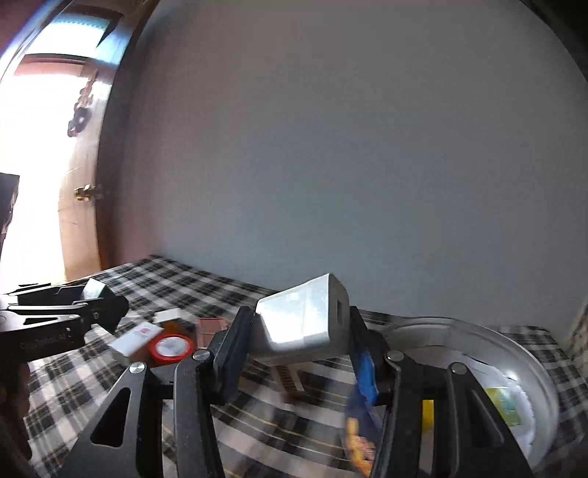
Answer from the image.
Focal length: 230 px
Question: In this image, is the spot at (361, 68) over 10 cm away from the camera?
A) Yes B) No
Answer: A)

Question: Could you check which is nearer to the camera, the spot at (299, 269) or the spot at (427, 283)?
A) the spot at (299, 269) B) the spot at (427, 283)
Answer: B)

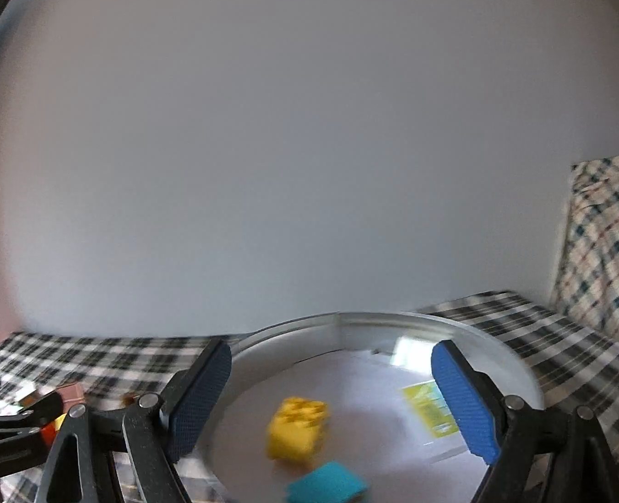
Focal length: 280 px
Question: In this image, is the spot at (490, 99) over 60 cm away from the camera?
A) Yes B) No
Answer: B)

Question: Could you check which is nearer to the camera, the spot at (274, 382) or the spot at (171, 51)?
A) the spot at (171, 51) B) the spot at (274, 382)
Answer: B)

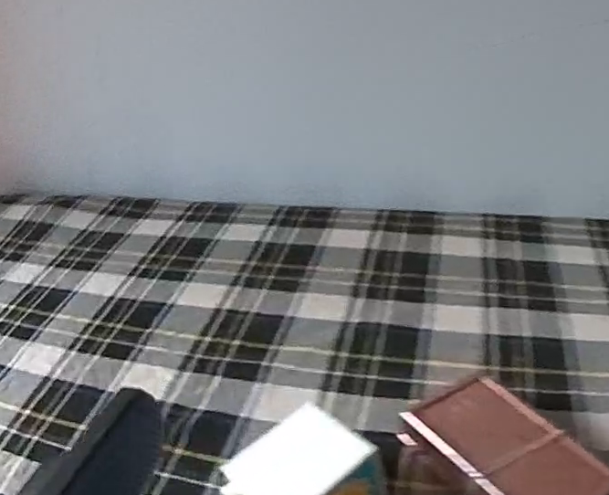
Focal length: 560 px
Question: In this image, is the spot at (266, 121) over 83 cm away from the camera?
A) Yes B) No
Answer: B)

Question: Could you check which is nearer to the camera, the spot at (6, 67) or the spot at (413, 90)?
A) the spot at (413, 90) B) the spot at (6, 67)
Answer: A)

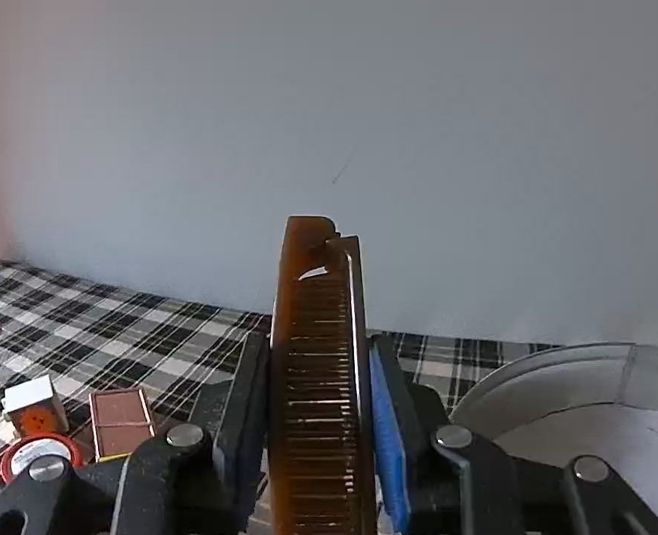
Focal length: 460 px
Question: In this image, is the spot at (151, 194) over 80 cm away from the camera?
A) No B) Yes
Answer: A)

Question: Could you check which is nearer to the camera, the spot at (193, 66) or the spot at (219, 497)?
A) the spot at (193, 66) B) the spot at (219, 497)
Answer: B)

